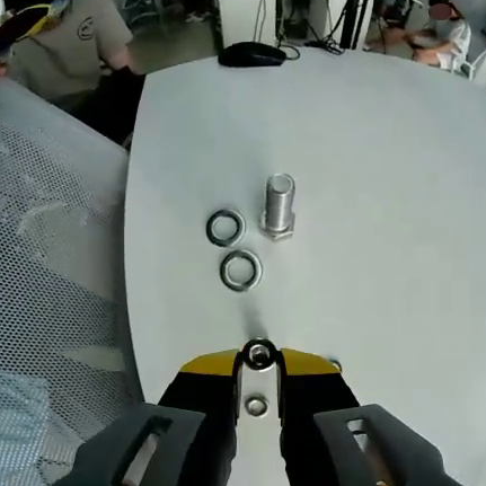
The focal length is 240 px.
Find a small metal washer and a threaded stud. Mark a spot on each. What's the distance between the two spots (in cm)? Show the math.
Small metal washer: pixel (261, 354), depth ~ 11.7 cm
Threaded stud: pixel (279, 205), depth ~ 16.5 cm
Offset in the image plane ~ 8.7 cm
Depth offset = 16.5 - 11.7 = 4.8 cm
Total distance = sqrt(offset in the image plane**2 + depth offset**2) = sqrt(8.7**2 + 4.8**2) = 9.9 cm
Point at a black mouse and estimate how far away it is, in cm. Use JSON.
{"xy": [254, 52], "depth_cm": 28.7}
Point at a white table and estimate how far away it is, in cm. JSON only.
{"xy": [413, 200], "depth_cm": 21.8}
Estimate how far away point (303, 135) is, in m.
0.250
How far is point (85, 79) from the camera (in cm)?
48.7
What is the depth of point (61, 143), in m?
0.176
